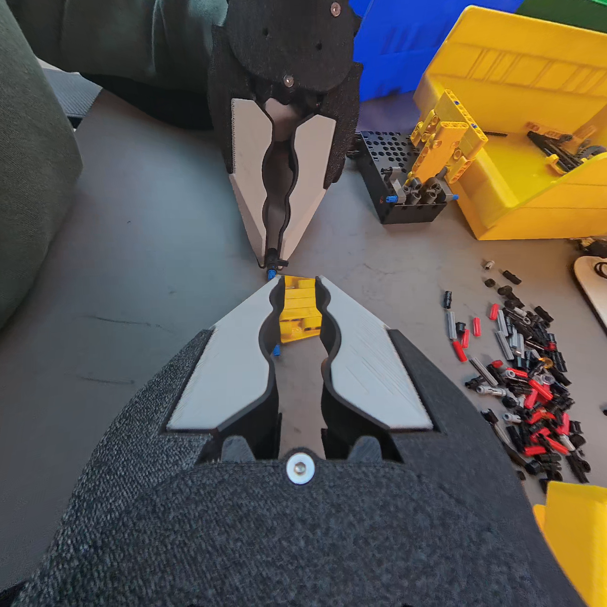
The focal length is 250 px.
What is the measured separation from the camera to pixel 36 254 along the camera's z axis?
0.519 ft

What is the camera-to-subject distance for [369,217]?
24.6 cm

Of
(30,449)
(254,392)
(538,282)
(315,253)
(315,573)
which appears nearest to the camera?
(315,573)

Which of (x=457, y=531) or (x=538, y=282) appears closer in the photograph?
(x=457, y=531)

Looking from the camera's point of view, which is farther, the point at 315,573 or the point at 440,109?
the point at 440,109

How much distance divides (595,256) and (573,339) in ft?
0.387

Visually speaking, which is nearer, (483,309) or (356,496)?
(356,496)

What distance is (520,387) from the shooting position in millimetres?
186

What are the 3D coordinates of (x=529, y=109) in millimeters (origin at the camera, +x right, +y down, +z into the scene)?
(297, -255, 334)

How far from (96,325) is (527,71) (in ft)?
1.652

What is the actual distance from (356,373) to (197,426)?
0.046m

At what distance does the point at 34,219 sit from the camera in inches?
6.11

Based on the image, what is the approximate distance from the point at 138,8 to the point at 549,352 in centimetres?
43.7

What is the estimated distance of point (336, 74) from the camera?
0.492ft

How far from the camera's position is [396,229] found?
245 millimetres

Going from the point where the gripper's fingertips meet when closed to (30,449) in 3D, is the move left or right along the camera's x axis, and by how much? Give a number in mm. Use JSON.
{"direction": "left", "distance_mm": 141}

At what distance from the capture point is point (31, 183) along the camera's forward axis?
15.3cm

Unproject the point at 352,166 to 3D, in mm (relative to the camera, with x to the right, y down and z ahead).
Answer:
(53, -148, 275)

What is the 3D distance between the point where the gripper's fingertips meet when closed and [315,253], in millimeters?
72

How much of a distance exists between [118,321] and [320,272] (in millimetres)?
146

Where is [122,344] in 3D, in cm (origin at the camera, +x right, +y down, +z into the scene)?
(-11.4, 2.6, 16.1)

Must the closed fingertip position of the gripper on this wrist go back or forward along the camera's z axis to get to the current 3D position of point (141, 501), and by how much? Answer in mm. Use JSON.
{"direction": "back", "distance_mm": 106}

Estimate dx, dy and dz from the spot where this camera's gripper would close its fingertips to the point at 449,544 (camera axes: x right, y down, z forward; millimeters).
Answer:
(24, 54, -111)

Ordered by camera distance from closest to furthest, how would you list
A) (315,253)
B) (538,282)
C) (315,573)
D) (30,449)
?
(315,573)
(30,449)
(315,253)
(538,282)

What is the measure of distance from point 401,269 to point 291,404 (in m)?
0.148

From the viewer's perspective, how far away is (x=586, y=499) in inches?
4.89

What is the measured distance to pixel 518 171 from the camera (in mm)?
318
